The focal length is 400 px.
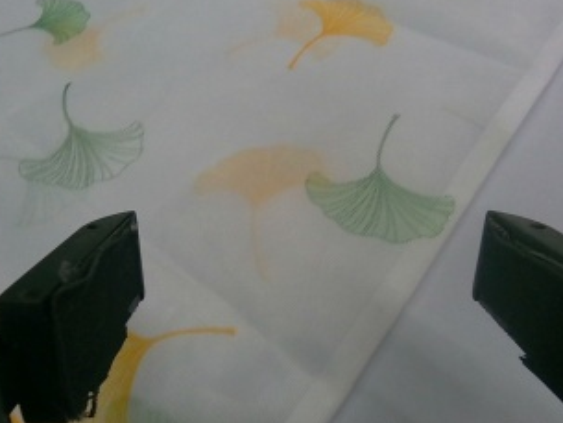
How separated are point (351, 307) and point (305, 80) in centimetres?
11.1

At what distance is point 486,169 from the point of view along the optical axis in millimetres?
164

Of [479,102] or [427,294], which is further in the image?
[479,102]

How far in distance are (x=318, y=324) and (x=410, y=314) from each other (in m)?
0.032

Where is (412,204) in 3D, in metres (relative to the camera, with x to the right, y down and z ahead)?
(0.051, -0.003, 0.157)

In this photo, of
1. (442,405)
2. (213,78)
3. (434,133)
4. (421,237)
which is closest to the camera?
(442,405)

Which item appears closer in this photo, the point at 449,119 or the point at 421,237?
the point at 421,237

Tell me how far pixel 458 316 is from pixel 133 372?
0.112 metres

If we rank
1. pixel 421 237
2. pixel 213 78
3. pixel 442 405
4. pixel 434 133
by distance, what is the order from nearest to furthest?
pixel 442 405 → pixel 421 237 → pixel 434 133 → pixel 213 78

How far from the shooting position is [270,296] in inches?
5.64

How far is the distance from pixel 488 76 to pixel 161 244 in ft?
0.543

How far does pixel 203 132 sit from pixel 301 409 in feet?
0.394

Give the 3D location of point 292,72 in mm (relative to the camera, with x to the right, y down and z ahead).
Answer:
(5, -68, 196)

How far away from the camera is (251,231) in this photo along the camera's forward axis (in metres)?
0.156

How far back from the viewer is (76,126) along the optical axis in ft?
0.612

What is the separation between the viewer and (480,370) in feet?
0.429

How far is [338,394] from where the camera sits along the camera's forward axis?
127 millimetres

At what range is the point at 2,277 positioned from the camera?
15.2cm

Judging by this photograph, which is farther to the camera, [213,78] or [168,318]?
[213,78]

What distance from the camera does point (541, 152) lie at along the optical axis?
0.169m

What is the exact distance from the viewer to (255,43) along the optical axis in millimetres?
208

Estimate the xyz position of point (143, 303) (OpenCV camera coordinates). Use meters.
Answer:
(-0.050, 0.033, 0.145)

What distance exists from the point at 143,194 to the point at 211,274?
48 mm
